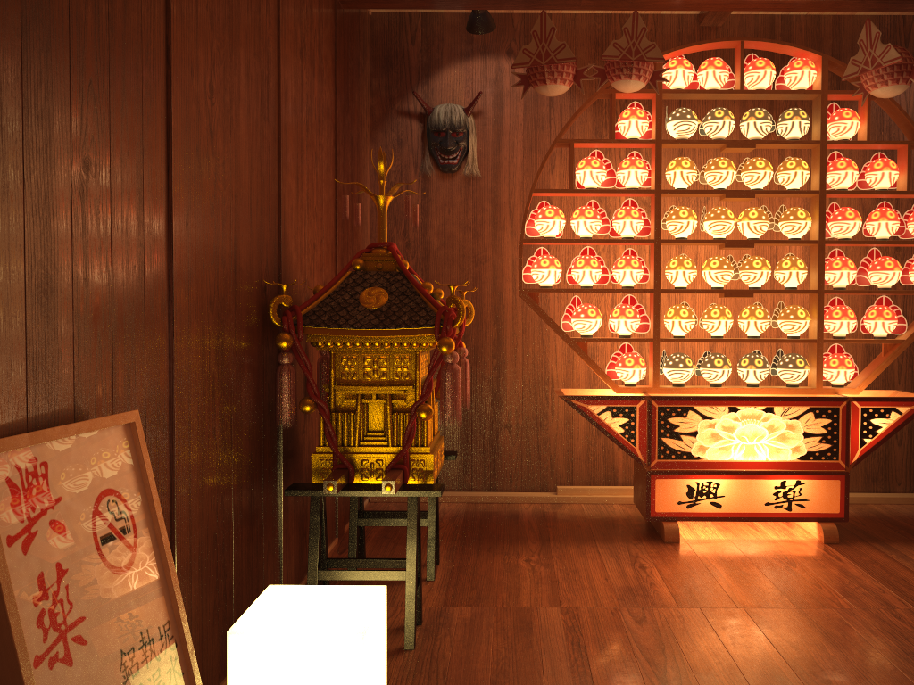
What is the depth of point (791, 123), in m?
3.465
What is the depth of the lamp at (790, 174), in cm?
354.0
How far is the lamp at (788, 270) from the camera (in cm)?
355.6
